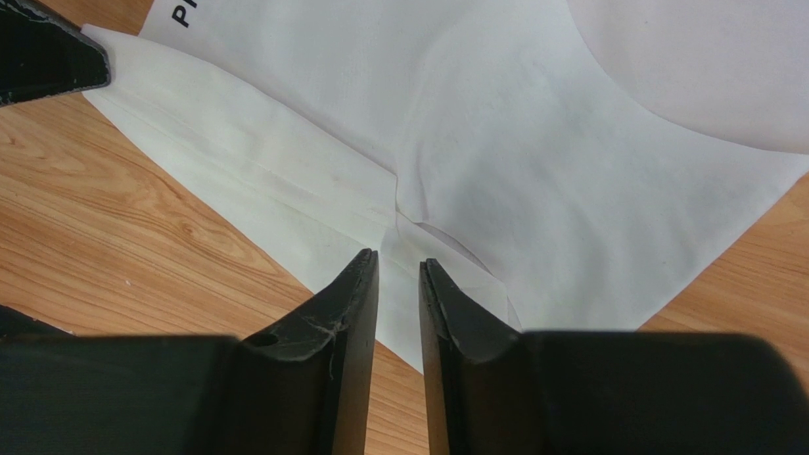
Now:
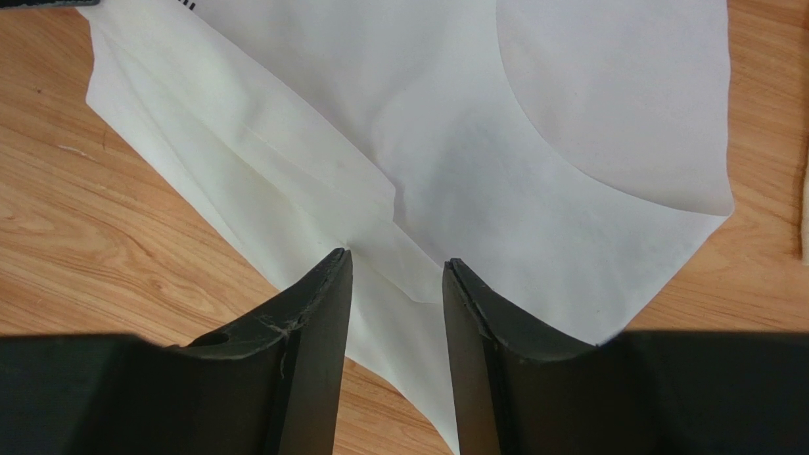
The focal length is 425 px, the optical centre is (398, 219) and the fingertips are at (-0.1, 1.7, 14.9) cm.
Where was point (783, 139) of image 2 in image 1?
out of view
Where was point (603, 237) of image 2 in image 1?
[672, 182]
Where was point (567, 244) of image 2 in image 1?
[631, 190]
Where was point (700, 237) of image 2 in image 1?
[788, 179]
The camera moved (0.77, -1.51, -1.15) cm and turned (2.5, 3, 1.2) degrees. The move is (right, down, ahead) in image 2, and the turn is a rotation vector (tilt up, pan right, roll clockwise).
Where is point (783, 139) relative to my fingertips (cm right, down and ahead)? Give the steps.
Same point in image 1: out of view, so can't triangulate
Estimated depth: about 15.1 cm
Right of the camera: about 13.9 cm
Down from the camera: about -2.9 cm
Offset = (right, down, depth) - fingertips = (13.9, -2.9, 15.1) - (-0.1, 1.7, 14.9) = (14.0, -4.6, 0.2) cm
Would the fingertips close on that exact spot? no
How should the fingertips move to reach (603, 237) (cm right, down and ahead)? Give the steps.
Same point in image 1: (672, 182)
Lens distortion: small
With the camera's turn undone = (672, 182) rotated by (-2.5, -3, -1.2) degrees = (640, 196)
Shift in y = 196 - 237 = -41 px
Pixels from centre = 196 - 219 = -23 px
Depth = (focal length * move down - pixels from centre * move ahead) / shift = (425 * (-1.51) - (-23) * (-1.15)) / (-41) = (-641.75 - 26.45) / (-41) = -668.2 / (-41) = 16.3 cm
Right of the camera = (x - centre x) * depth / focal length = (603 - 398) * 16.3 / 425 = 7.9 cm
Down from the camera = (y - centre y) * depth / focal length = (237 - 219) * 16.3 / 425 = 0.7 cm
Offset = (right, down, depth) - fingertips = (7.9, 0.7, 16.3) - (-0.1, 1.7, 14.9) = (8.0, -1.0, 1.4) cm
Would the fingertips close on that exact spot? no
